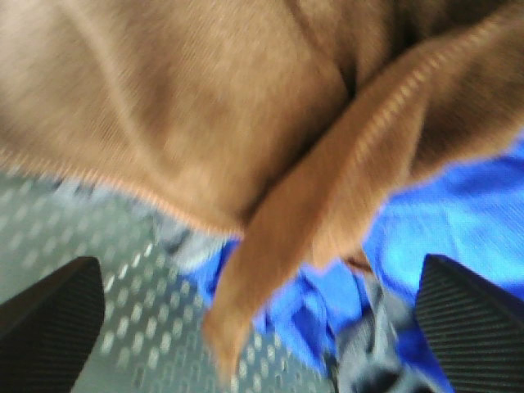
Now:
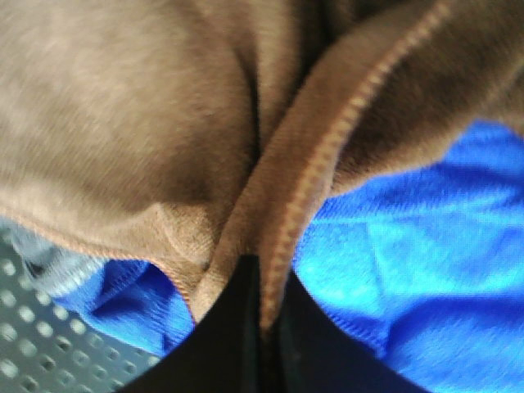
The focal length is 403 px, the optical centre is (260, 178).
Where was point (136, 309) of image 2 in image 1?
hidden
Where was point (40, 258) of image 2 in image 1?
[173, 243]
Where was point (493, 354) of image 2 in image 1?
out of view
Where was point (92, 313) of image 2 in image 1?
[208, 291]
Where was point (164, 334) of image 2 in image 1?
[265, 313]
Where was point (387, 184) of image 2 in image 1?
[463, 179]
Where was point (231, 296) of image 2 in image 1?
on the gripper
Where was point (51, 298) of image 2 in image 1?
[177, 277]
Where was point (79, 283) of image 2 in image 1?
[201, 264]
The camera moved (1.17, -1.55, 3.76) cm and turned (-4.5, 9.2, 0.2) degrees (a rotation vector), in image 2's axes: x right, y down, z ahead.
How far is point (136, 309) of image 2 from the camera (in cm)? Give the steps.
Same point in image 1: hidden, so can't triangulate
Estimated depth: about 18.9 cm
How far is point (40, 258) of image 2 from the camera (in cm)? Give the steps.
Same point in image 1: (173, 243)
Lens distortion: small
With the camera's turn undone = (173, 243) rotated by (4.5, -9.2, -0.2) degrees = (104, 214)
Shift in x = 104 - 40 = 64 px
Pixels from centre = 104 - 260 = -156 px
Depth = (focal length * move right - pixels from centre * move ahead) / shift = (403 * 1.17 - (-156) * 3.76) / 64 = (471.51 - (-586.56)) / 64 = 1058.07 / 64 = 16.5 cm
